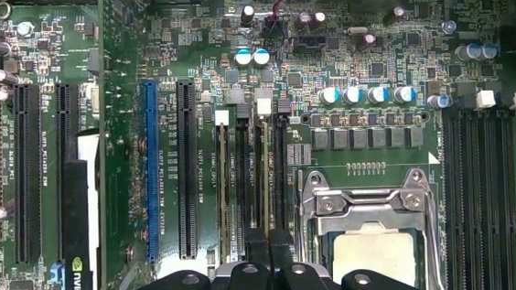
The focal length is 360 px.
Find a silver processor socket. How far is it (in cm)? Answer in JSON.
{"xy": [370, 248], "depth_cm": 18.7}
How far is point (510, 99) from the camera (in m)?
0.184
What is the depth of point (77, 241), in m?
0.120
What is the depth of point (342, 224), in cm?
18.7
